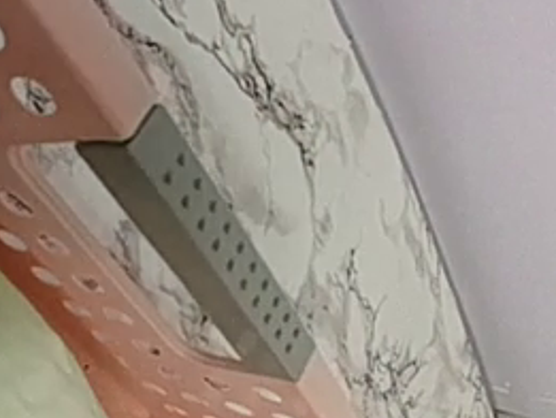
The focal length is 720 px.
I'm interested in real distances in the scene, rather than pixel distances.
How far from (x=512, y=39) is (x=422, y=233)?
147 mm

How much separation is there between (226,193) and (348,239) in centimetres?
10.5

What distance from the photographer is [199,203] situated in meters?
0.130

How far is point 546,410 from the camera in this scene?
0.696 m

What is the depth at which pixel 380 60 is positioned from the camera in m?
0.388

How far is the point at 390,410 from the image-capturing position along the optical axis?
439mm

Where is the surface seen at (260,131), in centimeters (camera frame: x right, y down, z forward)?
(-0.7, -3.1, 29.0)

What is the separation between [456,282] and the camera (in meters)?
0.564

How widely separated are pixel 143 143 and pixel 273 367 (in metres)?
0.071

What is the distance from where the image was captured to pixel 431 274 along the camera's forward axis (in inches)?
18.40

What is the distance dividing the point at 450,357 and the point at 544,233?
0.407 feet

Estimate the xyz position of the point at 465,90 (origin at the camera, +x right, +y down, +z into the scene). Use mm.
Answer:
(104, -65, 387)

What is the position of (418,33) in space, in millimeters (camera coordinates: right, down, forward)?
(75, -91, 366)

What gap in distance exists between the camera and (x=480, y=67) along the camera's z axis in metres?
0.369

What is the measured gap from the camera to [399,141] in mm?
442

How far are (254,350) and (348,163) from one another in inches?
8.08

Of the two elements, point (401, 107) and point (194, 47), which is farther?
point (401, 107)

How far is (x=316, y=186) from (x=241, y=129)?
6.5 cm

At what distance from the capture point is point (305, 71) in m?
0.314
